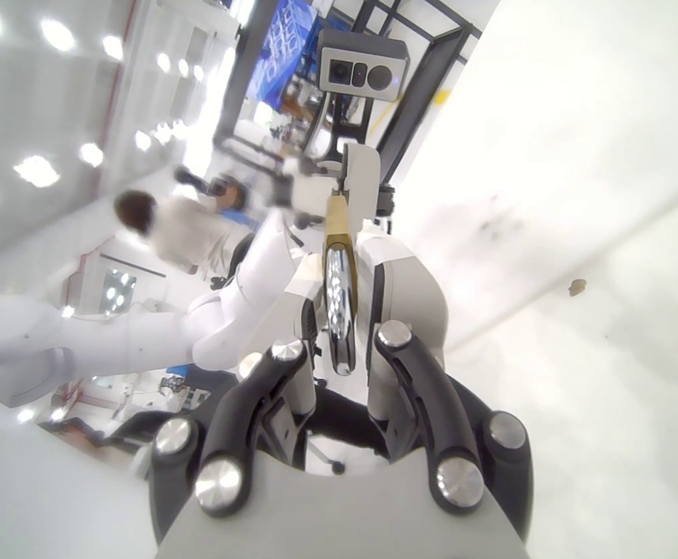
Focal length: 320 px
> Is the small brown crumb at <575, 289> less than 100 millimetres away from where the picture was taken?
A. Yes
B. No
B
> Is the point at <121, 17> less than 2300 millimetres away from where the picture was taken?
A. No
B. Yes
A
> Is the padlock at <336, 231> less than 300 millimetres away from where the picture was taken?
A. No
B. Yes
B
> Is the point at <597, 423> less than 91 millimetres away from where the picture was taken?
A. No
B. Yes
A
